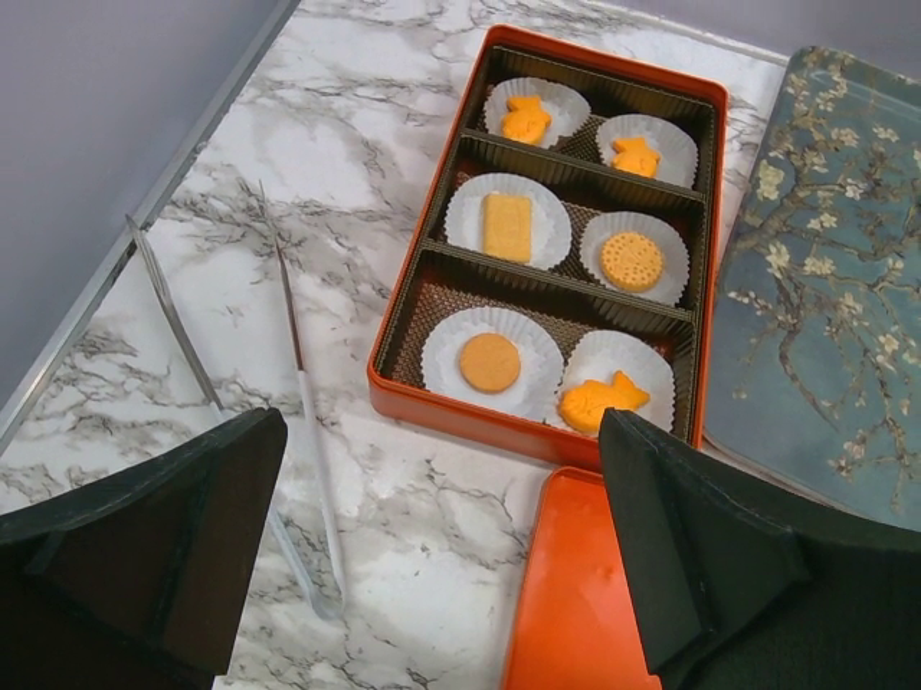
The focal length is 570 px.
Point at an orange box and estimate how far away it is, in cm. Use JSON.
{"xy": [446, 279], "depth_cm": 39.5}
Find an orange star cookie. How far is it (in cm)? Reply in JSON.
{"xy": [638, 158], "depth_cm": 45.3}
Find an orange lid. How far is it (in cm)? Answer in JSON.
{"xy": [573, 636], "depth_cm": 32.8}
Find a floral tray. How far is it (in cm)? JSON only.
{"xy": [813, 403], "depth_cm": 40.1}
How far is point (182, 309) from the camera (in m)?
0.385
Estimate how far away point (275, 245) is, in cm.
41.2
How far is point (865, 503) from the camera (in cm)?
37.5
